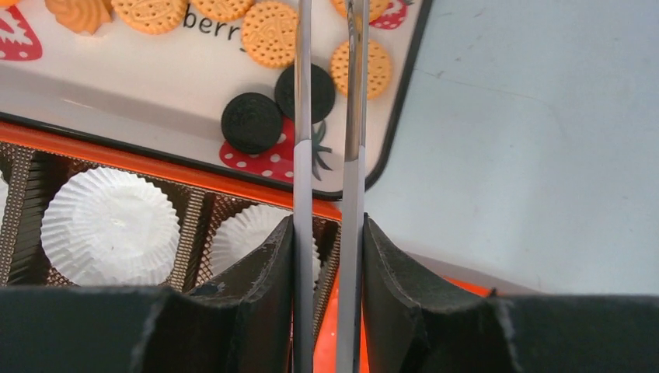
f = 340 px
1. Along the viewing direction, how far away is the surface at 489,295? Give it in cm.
Roughly 31.5 centimetres from the viewpoint.
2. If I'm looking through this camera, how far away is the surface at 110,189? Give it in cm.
Around 24.5 centimetres.
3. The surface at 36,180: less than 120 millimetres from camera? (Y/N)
N
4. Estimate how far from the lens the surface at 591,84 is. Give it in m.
The depth is 0.307 metres.
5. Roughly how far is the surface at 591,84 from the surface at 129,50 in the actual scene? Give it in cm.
Around 39.3 centimetres.
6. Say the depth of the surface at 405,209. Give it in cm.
Roughly 29.5 centimetres from the viewpoint.
